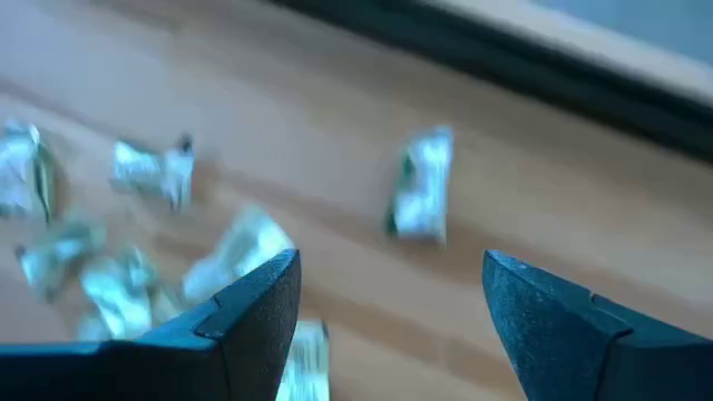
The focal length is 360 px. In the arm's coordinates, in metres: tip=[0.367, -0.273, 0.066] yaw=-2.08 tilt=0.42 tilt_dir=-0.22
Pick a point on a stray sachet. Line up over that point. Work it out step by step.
Stray sachet: at (417, 212)
Going straight down, the gripper lands at: (400, 245)
Offset right in the picture ≈ 0.008 m
Offset up in the picture ≈ 0.016 m
Picture right, in the arm's axes = (cos(yaw), sin(yaw)) = (cos(-2.08), sin(-2.08)) = (-0.487, -0.873)
Picture up, in the arm's axes = (-sin(yaw), cos(yaw)) = (0.873, -0.487)
Move = offset right * picture right + offset up * picture up = 0.008 * (-0.487, -0.873) + 0.016 * (0.873, -0.487) = (0.010, -0.015) m
New position = tip + move = (0.367, -0.273) + (0.010, -0.015) = (0.377, -0.288) m
Distance to move = sqrt(0.010^2 + (-0.015)^2) = 0.018 m
Already lined up (within 0.02 m)? 0.018 < 0.02, so yes
